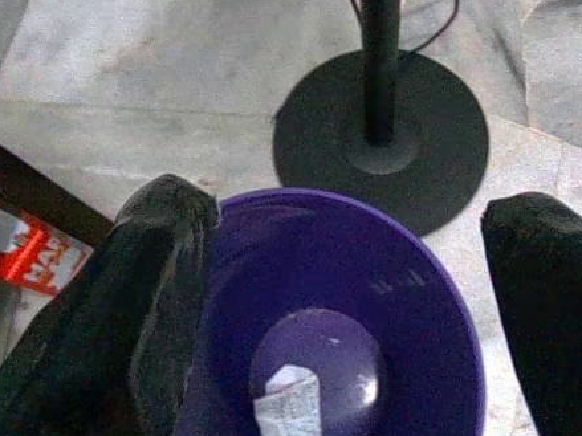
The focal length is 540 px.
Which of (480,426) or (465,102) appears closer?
(480,426)

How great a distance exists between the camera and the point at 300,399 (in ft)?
2.056

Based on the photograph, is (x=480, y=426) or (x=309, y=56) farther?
(x=309, y=56)

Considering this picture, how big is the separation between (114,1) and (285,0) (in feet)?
0.915

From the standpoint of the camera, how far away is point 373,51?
54.0 centimetres

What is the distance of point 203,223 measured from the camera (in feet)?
0.293

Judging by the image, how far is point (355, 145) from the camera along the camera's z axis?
2.348 ft

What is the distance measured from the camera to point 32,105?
32.32 inches

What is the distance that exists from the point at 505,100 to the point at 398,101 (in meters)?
0.151

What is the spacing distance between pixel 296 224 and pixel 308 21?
1.501 feet

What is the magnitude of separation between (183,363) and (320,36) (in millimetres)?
778

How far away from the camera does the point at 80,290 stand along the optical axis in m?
0.066

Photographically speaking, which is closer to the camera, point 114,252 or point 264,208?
point 114,252

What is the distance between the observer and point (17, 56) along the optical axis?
84.8cm

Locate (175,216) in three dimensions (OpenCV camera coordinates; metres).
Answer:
(-0.017, 0.000, 0.080)

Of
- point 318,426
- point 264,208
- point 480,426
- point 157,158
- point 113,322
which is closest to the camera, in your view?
point 113,322

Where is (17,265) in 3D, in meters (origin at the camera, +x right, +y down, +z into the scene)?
(-0.311, 0.054, 0.627)

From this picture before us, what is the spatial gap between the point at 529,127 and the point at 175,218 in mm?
731

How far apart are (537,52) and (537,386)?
776 millimetres

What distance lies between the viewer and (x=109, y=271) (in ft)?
0.225

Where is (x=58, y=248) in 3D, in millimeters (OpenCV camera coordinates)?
(-290, 37, 687)

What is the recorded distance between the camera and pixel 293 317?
66.5 centimetres

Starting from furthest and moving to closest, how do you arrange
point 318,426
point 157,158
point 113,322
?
1. point 157,158
2. point 318,426
3. point 113,322
